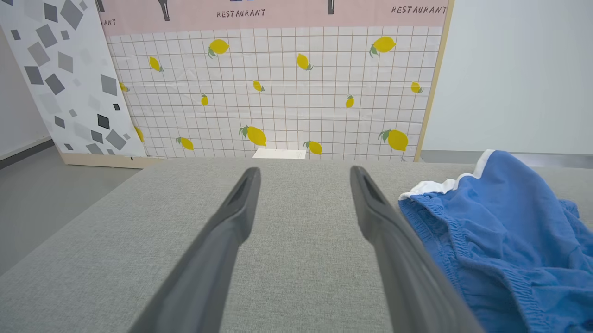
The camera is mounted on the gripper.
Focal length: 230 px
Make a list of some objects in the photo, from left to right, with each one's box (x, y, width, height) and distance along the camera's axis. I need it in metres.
- white panel with squares: [107, 26, 335, 135]; 0.858 m
- lemon print panel: [208, 39, 21, 19]; 0.840 m
- lemon print panel: [240, 126, 26, 21]; 0.997 m
- lemon print panel: [297, 53, 16, 17]; 0.833 m
- lemon print panel: [303, 141, 19, 14]; 0.986 m
- lemon print panel: [369, 36, 27, 21]; 0.771 m
- lemon print panel: [379, 129, 29, 22]; 0.921 m

